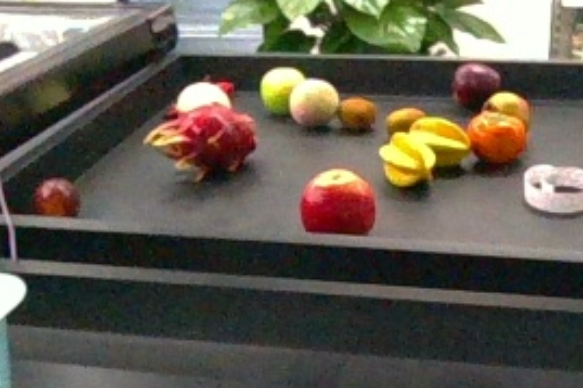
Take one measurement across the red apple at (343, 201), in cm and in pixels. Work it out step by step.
True size ≈ 8.7 cm
Opposite edges: (302, 201), (373, 201)
Size in pixels = 373 − 302 = 71 px
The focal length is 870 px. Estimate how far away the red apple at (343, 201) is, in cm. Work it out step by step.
Depth = focal length × true size ÷ size in pixels = 870 × 8.7 ÷ 71 = 106.6 cm
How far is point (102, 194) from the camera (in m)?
1.202
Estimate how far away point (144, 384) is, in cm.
82.2
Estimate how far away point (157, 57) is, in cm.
155.1
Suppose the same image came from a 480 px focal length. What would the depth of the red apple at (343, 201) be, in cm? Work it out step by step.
Depth = focal length × true size ÷ size in pixels = 480 × 8.7 ÷ 71 = 58.8 cm
